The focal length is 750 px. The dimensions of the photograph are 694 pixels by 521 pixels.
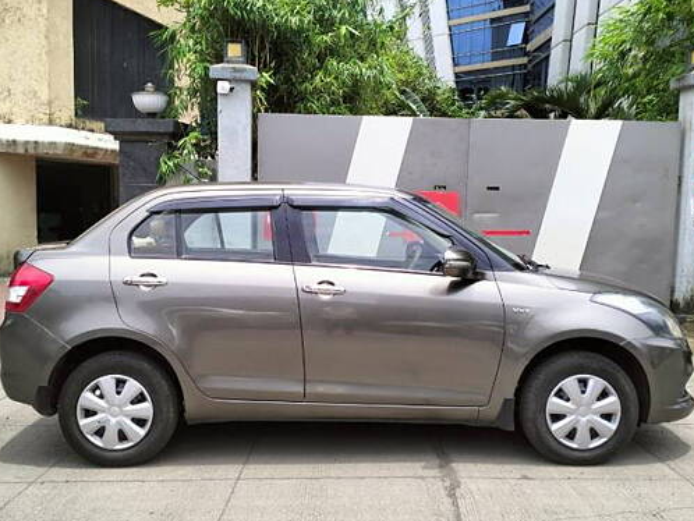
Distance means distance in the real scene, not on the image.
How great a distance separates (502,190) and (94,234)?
528cm

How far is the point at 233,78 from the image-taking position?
8.39m

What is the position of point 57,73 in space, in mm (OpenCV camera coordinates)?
(-5598, -3625, 14446)

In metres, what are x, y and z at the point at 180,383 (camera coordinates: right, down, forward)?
(-1.03, 0.76, 4.58)

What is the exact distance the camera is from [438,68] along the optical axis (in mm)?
48219

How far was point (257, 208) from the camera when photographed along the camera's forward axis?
15.8 ft

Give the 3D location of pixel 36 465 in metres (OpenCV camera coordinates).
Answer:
(-1.97, 1.31, 4.71)

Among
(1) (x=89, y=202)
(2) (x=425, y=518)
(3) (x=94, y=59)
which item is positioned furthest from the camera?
(1) (x=89, y=202)

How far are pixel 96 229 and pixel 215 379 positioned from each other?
125 cm

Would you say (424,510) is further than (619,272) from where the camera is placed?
No

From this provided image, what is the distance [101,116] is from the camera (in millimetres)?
16254

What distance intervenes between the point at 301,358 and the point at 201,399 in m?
0.68

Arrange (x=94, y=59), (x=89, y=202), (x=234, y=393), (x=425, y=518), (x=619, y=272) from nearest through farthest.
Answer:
1. (x=425, y=518)
2. (x=234, y=393)
3. (x=619, y=272)
4. (x=94, y=59)
5. (x=89, y=202)

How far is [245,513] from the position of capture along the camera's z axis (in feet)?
13.0

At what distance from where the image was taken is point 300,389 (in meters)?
4.55

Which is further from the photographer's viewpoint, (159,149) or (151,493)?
(159,149)

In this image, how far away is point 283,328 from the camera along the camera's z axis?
177 inches

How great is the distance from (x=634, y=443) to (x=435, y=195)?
4207 millimetres

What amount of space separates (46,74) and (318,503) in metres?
12.4

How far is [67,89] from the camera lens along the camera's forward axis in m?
14.7

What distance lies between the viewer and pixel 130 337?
4.51m

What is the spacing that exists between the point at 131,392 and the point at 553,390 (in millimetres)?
2574

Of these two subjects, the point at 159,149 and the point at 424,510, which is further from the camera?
the point at 159,149
